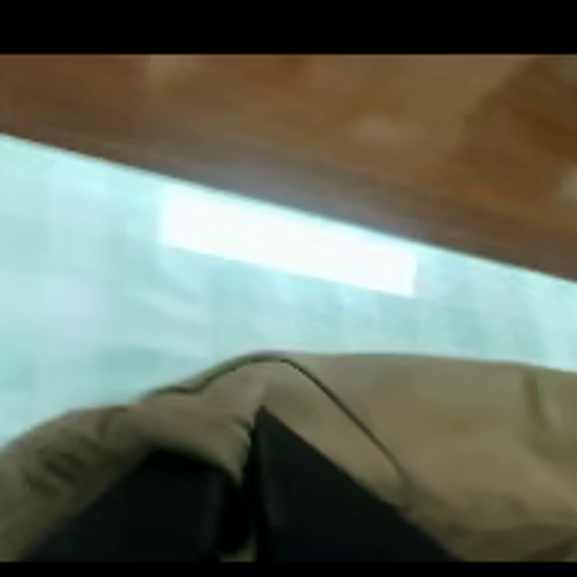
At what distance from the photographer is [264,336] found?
51.4 cm

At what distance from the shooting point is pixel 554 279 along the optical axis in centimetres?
74.0

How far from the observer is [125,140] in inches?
20.50

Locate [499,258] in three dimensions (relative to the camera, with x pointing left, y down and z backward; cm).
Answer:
(-20.1, -2.8, -70.4)

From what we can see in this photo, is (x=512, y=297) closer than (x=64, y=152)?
No

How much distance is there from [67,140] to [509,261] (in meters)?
0.428

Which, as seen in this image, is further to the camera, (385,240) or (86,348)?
(385,240)

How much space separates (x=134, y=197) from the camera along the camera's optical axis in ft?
1.656

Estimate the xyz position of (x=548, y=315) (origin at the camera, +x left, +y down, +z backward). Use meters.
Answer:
(-0.249, 0.026, -0.710)

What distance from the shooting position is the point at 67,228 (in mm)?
466

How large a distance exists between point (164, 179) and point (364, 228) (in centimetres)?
18.1

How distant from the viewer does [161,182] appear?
1.717 ft

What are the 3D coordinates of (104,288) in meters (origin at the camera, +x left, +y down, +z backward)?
(0.118, 0.000, -0.461)

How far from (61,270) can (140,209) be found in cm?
7.9

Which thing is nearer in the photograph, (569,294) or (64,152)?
(64,152)

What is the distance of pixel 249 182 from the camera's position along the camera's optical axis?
1.866 ft

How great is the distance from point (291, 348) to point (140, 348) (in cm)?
11.8

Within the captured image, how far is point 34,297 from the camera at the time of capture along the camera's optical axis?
0.432 meters

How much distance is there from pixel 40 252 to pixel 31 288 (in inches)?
1.05

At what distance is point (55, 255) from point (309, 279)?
19.7 cm

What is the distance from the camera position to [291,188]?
1.938 ft
